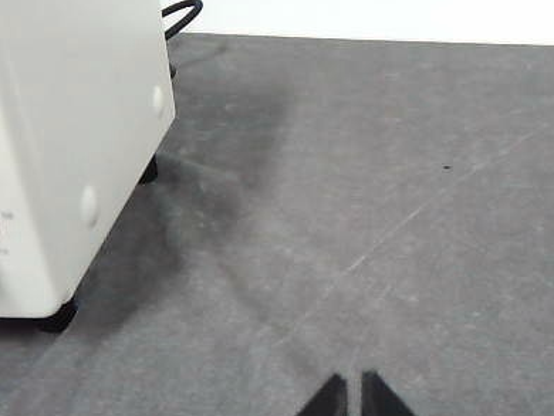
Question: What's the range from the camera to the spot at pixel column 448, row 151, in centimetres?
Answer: About 45.5cm

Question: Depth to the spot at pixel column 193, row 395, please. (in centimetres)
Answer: About 26.9cm

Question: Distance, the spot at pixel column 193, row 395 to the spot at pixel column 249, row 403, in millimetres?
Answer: About 24mm

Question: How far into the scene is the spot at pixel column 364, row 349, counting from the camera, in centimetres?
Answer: About 28.7cm

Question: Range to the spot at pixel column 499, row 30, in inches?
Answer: About 25.5in

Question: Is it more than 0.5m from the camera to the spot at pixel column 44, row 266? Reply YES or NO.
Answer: NO

